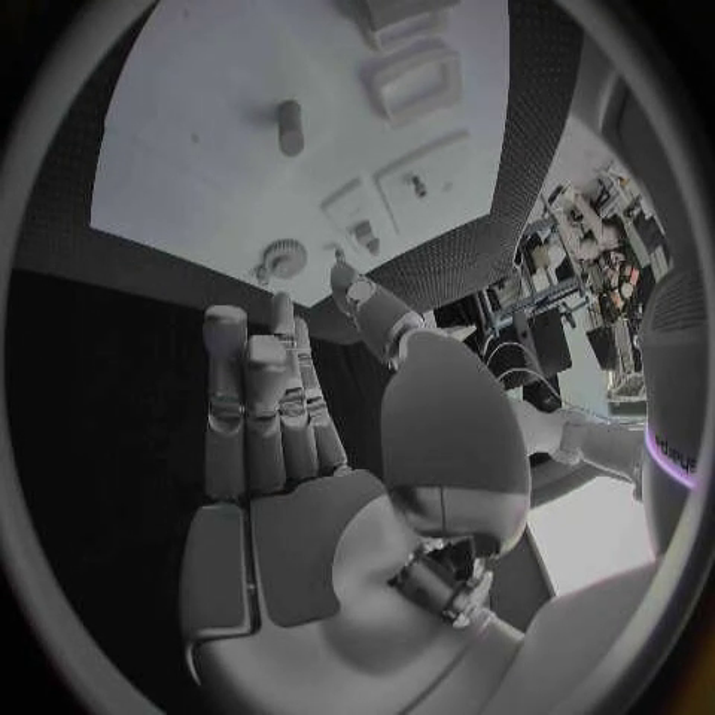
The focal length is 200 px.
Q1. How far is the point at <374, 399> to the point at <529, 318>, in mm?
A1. It comes to 1372 millimetres.

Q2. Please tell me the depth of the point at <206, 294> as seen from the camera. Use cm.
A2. 26.8 centimetres.

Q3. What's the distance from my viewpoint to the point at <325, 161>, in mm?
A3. Maybe 155 millimetres.

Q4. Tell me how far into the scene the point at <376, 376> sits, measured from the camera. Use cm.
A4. I'd say 204.0 centimetres.

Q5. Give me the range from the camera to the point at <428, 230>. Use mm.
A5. Its depth is about 283 millimetres.

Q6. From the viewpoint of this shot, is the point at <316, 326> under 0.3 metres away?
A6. Nope

